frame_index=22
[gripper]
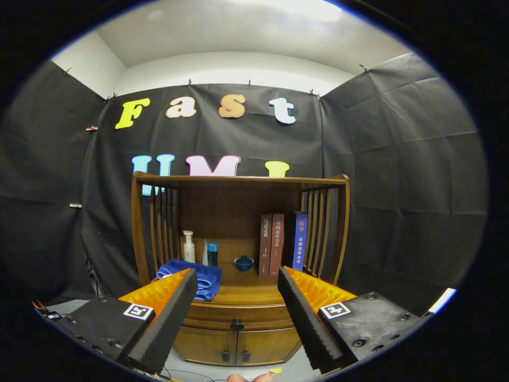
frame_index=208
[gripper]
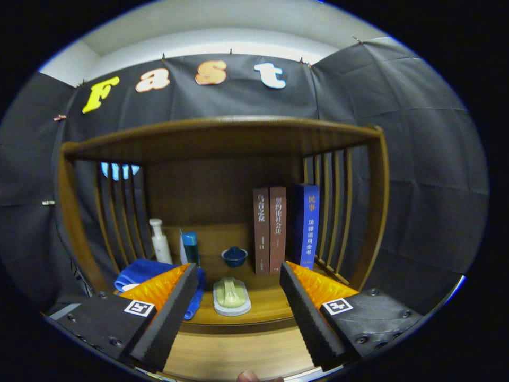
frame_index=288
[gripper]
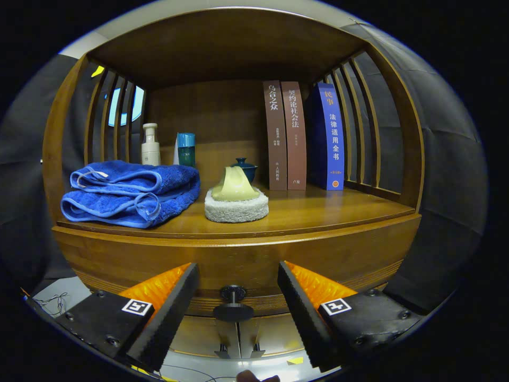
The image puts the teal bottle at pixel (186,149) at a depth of 33 centimetres.
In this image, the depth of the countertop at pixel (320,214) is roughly 19 centimetres.
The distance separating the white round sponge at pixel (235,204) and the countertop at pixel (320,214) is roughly 10 centimetres.
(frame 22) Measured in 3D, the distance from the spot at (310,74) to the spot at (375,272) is 193 centimetres.
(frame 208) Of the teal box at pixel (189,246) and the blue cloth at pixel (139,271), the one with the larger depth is the teal box.
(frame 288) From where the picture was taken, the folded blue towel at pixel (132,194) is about 15 centimetres away.
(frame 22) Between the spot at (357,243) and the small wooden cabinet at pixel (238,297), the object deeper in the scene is the spot at (357,243).
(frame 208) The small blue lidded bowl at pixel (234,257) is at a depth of 45 centimetres.
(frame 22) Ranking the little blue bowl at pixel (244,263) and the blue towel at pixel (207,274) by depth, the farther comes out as the little blue bowl.
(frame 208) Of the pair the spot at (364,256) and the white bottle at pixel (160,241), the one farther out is the white bottle at pixel (160,241).
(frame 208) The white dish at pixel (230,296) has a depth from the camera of 27 centimetres.
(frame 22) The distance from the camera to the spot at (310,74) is 129 centimetres.
